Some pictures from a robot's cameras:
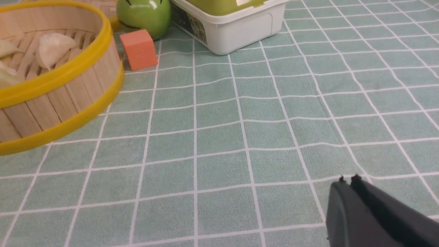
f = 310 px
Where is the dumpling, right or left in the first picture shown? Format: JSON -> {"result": "left"}
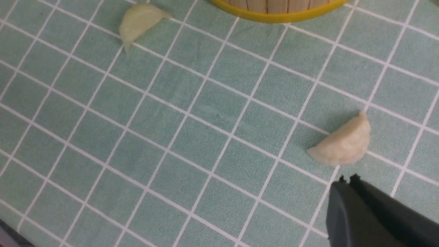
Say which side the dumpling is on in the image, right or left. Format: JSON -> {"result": "right"}
